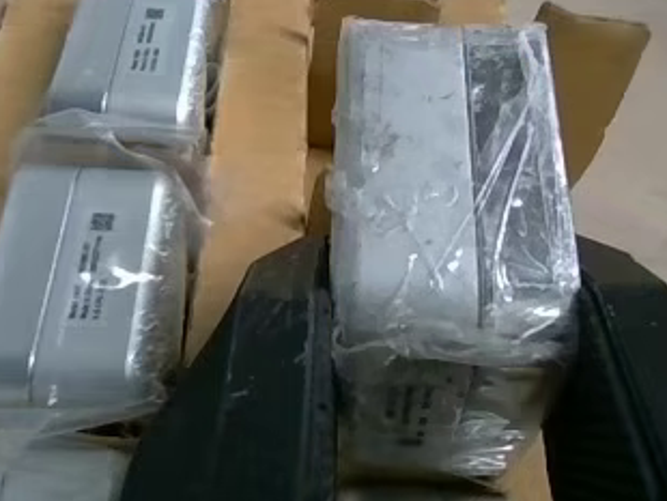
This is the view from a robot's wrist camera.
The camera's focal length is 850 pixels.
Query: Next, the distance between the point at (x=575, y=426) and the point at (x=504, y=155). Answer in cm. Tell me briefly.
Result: Straight-line distance, the point at (x=575, y=426) to the point at (x=504, y=155): 2.7 centimeters.
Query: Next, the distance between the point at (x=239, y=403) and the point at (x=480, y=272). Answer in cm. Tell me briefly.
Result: Straight-line distance, the point at (x=239, y=403) to the point at (x=480, y=272): 2.5 centimeters.
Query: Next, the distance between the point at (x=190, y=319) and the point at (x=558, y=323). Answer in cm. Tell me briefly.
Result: Straight-line distance, the point at (x=190, y=319) to the point at (x=558, y=323): 6.1 centimeters.
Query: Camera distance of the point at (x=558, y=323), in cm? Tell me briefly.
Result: The range from the camera to the point at (x=558, y=323) is 7.5 centimeters.
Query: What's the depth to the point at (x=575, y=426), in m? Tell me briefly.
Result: The point at (x=575, y=426) sits 0.075 meters from the camera.
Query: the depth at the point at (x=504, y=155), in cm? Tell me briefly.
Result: From the viewpoint of this photo, the point at (x=504, y=155) is 8.4 centimeters away.
